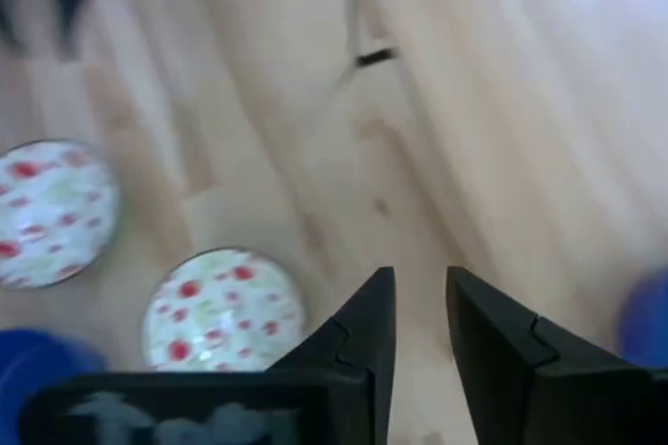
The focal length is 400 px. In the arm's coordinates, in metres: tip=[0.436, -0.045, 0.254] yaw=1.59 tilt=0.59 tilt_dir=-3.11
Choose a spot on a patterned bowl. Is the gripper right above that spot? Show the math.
Patterned bowl: at (56, 183)
Spot straight below the gripper: (406, 309)
Gap right in the image ~ -0.308 m
Gap up in the image ~ 0.107 m
Image right, in the arm's axes = (cos(yaw), sin(yaw)) = (cos(1.59), sin(1.59)) = (-0.019, 1.000)
Image up, in the arm's axes = (-sin(yaw), cos(yaw)) = (-1.000, -0.019)
Move = gap right * image right + gap up * image up = -0.308 * (-0.019, 1.000) + 0.107 * (-1.000, -0.019) = (-0.101, -0.310) m
New position = tip + move = (0.436, -0.045) + (-0.101, -0.310) = (0.335, -0.355) m
Distance to move = sqrt((-0.101)**2 + (-0.310)**2) = 0.326 m
Lined up (within 0.02 m)? 0.326 >= 0.02, so no
